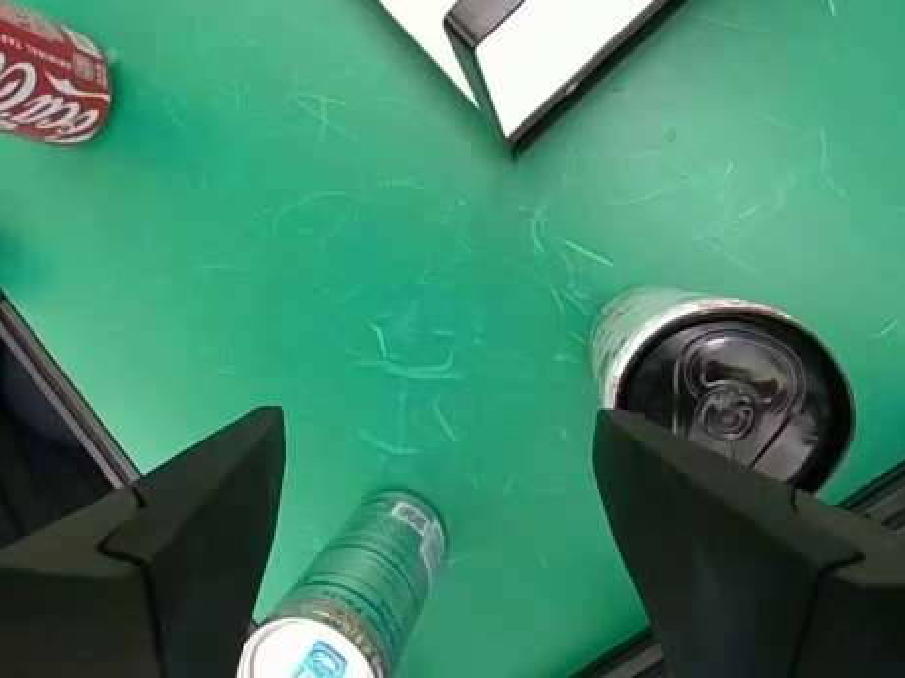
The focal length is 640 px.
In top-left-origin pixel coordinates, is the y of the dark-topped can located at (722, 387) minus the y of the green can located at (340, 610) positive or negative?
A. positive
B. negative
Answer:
B. negative
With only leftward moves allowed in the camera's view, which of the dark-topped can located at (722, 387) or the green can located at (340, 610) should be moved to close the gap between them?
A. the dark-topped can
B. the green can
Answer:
A. the dark-topped can
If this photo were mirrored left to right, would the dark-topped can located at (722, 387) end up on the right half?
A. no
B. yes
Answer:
A. no
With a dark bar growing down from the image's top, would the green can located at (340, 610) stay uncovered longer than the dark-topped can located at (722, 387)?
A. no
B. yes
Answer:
B. yes
